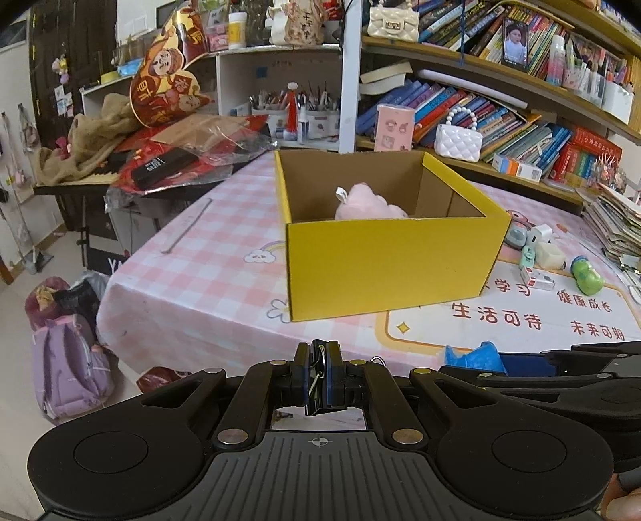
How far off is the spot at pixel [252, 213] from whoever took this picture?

19.2 inches

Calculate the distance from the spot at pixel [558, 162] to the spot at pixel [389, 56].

23.2 inches

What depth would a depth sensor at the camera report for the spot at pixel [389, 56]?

26.0 inches

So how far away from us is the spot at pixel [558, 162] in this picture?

25.2 inches

